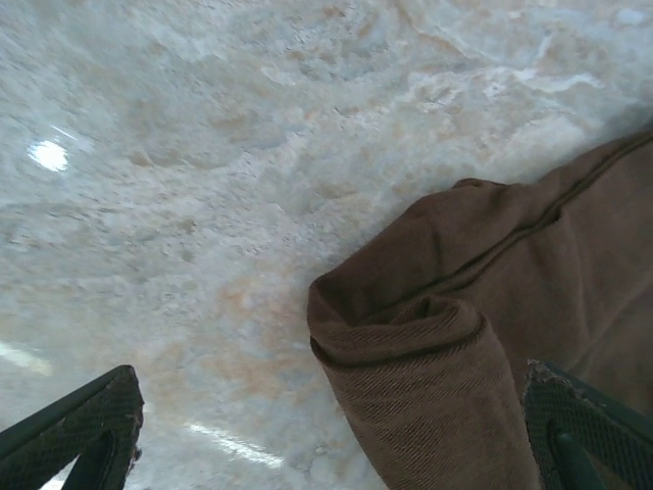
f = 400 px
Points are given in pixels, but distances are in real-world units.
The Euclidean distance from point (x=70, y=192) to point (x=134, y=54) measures 6.5 cm.
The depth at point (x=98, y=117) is 16.5 cm.
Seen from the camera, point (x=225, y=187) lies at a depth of 18.6 cm.
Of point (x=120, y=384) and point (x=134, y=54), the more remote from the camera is point (x=134, y=54).
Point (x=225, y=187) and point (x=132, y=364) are 8.8 cm apart.
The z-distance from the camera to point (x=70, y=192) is 16.1 cm.
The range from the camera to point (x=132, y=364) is 16.9 cm.
